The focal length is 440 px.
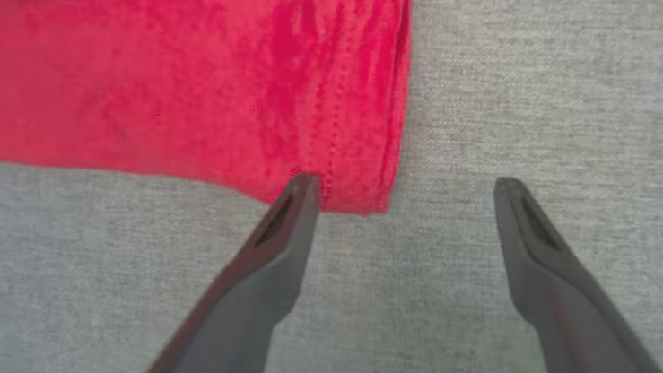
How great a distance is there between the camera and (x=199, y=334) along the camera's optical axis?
7.0 cm

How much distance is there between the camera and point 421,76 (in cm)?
12.0

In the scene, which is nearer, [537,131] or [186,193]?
[537,131]

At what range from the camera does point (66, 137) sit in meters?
0.14

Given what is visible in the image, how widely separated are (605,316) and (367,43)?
0.263ft

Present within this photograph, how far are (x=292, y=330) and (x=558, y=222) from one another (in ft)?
0.28

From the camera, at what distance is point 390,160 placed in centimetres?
11.5

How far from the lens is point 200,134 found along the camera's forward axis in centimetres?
13.0

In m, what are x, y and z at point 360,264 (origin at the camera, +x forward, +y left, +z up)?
(0.131, -0.009, -0.023)

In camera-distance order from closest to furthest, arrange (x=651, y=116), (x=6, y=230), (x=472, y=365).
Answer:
(x=651, y=116)
(x=472, y=365)
(x=6, y=230)

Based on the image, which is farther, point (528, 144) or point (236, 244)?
point (236, 244)

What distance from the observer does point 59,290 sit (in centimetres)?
15.9

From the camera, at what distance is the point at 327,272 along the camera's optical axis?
0.439 feet

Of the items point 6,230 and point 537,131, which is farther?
point 6,230

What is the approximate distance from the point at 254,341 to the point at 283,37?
0.255 ft

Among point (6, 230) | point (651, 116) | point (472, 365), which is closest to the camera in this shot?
point (651, 116)

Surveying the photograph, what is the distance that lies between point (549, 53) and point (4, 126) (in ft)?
0.55

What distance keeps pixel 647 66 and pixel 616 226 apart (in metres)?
0.04

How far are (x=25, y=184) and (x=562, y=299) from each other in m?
0.16

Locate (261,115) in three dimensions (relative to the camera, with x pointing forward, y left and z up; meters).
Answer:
(0.122, 0.019, 0.020)

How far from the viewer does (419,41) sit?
0.12 m

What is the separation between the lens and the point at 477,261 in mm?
122

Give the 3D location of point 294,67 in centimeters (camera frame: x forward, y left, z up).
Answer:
(11.7, 1.0, 3.2)
